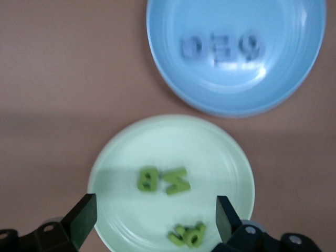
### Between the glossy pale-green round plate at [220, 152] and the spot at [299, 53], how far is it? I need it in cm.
They're about 13.7 cm apart.

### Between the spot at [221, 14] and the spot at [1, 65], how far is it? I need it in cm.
They're about 24.8 cm apart.

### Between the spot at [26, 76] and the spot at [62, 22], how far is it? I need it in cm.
They're about 7.0 cm apart.

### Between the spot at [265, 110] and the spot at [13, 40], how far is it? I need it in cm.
They're about 29.4 cm apart.

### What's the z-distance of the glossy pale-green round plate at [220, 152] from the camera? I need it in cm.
It's roughly 23.8 cm from the lens.

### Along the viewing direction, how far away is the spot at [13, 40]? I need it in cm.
Estimated at 21.9 cm.

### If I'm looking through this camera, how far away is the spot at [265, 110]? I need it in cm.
Close to 24.0 cm.

